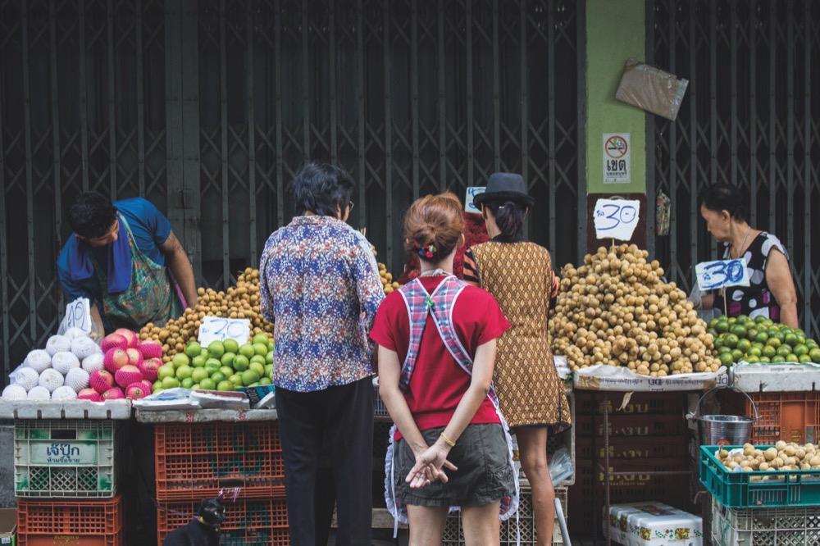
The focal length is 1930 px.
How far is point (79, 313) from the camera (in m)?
11.641
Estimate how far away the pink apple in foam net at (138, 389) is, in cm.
1062.5
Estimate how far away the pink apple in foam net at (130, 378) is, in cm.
1078.9
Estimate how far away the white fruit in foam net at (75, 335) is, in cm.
1124.2
